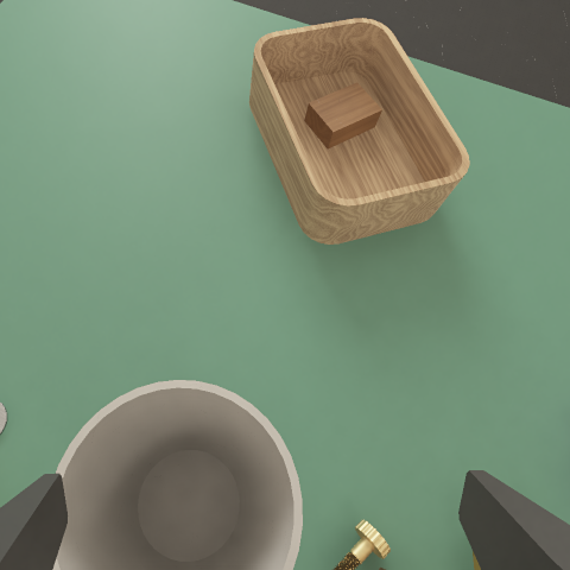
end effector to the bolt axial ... 8.0 cm
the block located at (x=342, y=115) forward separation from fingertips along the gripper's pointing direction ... 27.2 cm
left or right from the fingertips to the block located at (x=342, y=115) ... right
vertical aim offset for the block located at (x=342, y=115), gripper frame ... 9.6 cm up
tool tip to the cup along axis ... 10.5 cm
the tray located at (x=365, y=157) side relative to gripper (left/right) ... right
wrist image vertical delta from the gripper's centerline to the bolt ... 11.2 cm down
